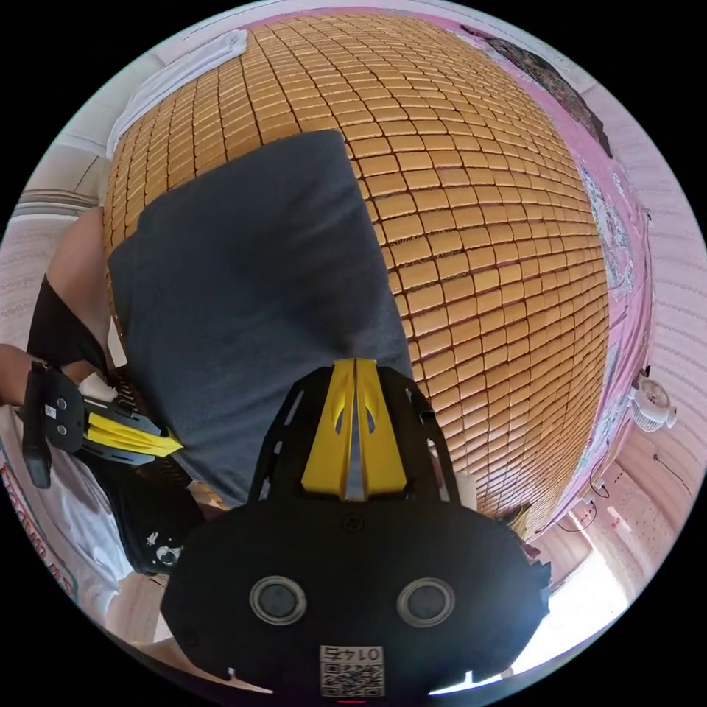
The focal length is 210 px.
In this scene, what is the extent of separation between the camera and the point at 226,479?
0.593ft

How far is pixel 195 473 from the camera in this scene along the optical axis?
177mm

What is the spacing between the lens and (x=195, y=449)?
6.76 inches
